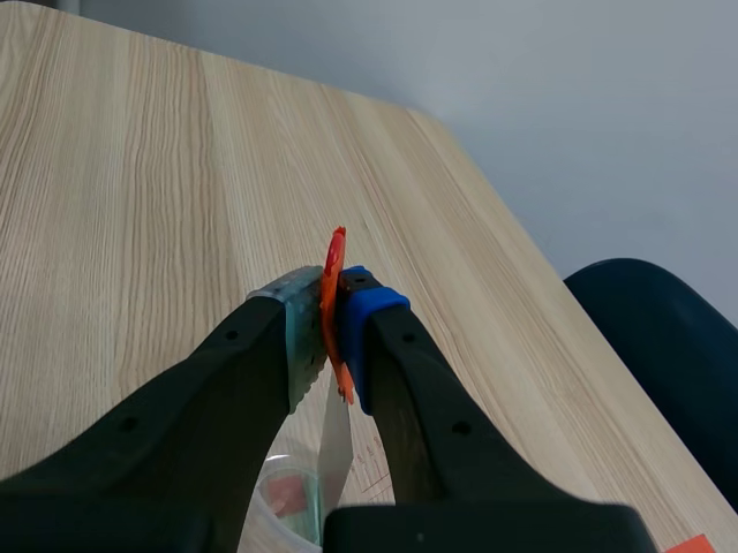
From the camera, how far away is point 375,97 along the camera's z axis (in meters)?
0.750

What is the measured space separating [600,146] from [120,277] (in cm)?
70.0

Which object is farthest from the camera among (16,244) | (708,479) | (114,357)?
(708,479)

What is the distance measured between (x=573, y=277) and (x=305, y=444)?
16.16 inches

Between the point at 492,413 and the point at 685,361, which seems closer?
the point at 492,413

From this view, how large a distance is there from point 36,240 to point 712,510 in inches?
21.98

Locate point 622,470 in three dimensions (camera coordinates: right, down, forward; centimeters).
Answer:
(20.2, 16.2, 36.5)

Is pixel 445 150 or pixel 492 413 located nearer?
pixel 492 413

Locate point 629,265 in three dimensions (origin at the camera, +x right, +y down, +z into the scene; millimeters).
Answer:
(296, -10, 523)

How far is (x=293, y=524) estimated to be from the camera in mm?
239

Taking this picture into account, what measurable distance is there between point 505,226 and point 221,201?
0.356m

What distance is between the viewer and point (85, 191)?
13.17 inches

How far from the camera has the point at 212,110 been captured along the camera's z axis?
48.6 cm

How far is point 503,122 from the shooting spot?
0.728 meters

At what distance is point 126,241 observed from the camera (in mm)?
320

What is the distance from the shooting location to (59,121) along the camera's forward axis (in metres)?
0.375

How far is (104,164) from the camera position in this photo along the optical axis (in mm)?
363
